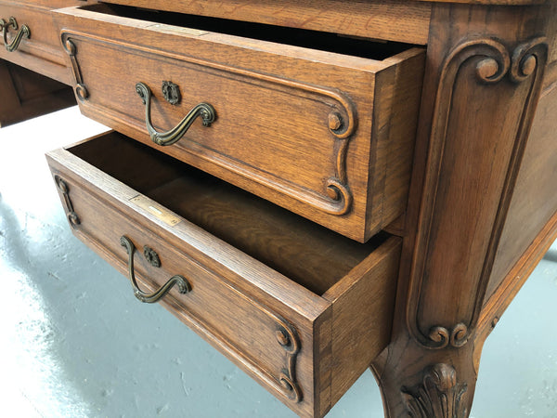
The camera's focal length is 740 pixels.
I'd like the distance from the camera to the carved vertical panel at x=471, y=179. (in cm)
81cm

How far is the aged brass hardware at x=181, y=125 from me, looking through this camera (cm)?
92cm

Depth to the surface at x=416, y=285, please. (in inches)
36in

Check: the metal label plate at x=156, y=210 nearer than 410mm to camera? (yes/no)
no

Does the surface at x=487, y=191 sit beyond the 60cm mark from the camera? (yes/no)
yes

